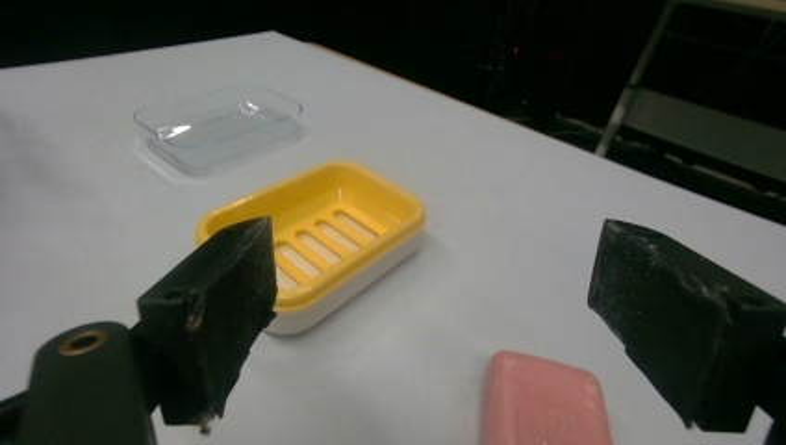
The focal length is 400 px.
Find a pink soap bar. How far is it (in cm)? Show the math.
Position in the image: (544, 406)
Edge pixels: (484, 397), (601, 397)
Span in pixels = 601 − 484 = 117 px
Actual span ≈ 5.3 cm
Depth = focal length × actual span / span in pixels = 400 × 5.3 / 117 = 18.1 cm
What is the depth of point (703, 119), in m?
1.505
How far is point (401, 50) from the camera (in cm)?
197.9
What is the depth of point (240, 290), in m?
0.072
